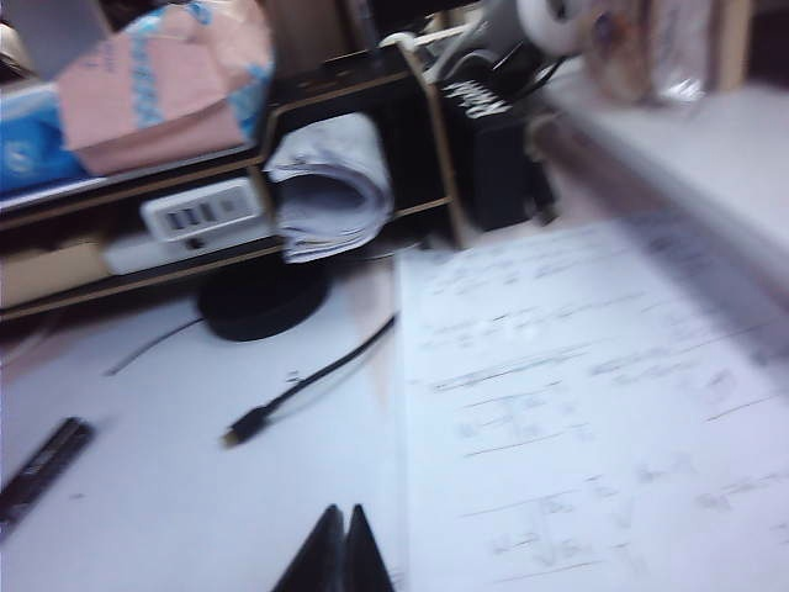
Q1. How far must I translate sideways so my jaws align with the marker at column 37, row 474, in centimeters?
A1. Left by 19.4 cm.

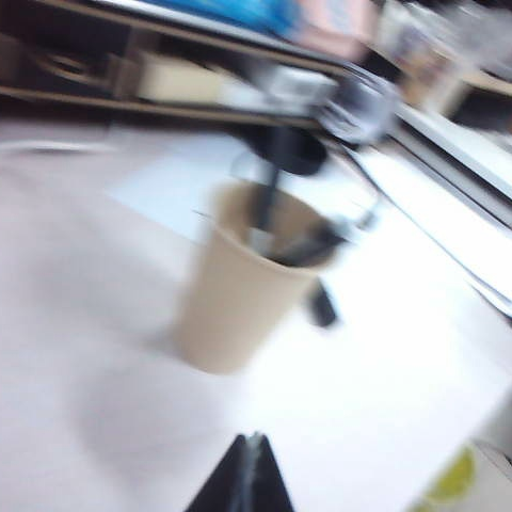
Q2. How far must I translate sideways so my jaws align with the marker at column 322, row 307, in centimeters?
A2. Right by 2.3 cm.

